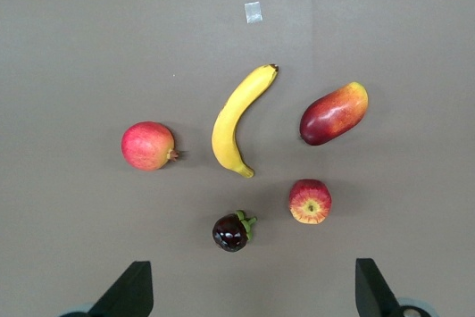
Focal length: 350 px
Prompt: If this photo were mirrored horizontally, on which side of the gripper would the apple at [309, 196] appear, left or right?
1) left
2) right
Response: 1) left

Prompt: Turning the camera which way, right or left, would succeed in moving the apple toward the centre of the frame?
1) left
2) right
Response: 2) right

